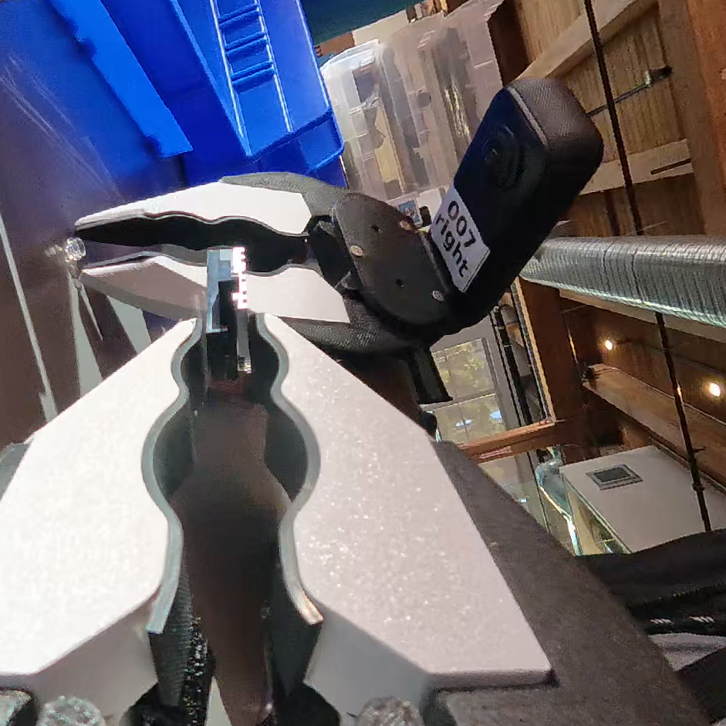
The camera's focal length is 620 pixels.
Q1. distance camera the spot at (254, 363)
A1. 5.0 inches

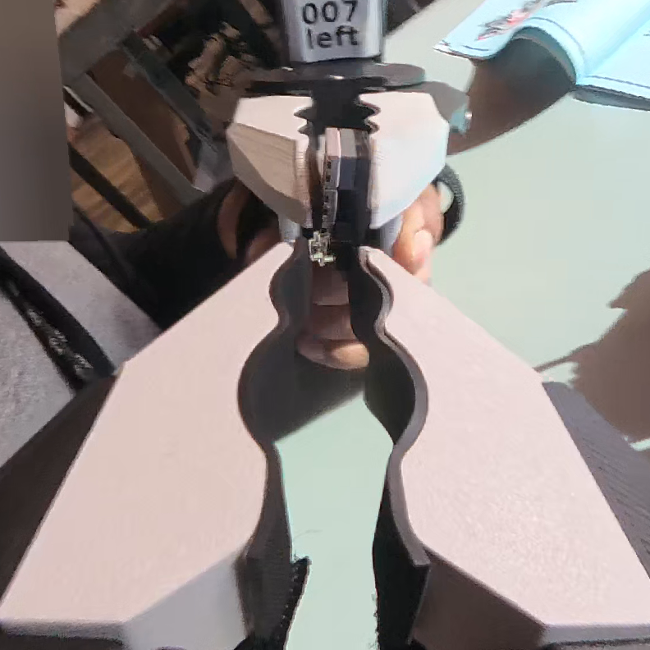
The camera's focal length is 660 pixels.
Q2. distance camera the spot at (458, 649)
A2. 2.8 inches

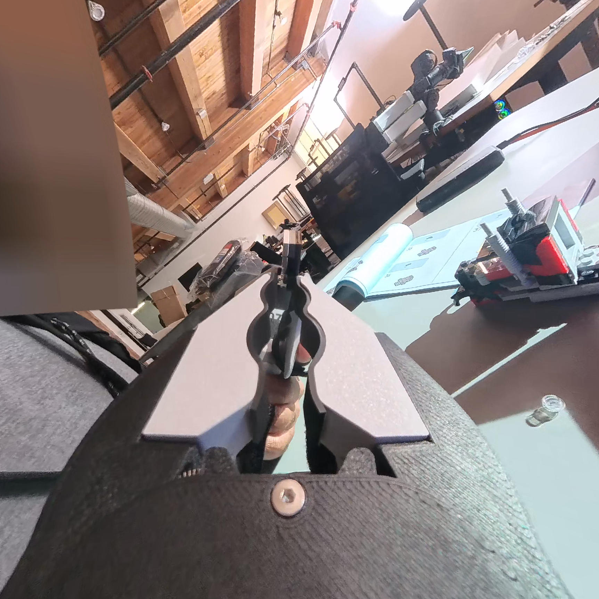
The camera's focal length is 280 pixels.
Q3. distance camera the spot at (323, 0)
A3. 183.1 inches

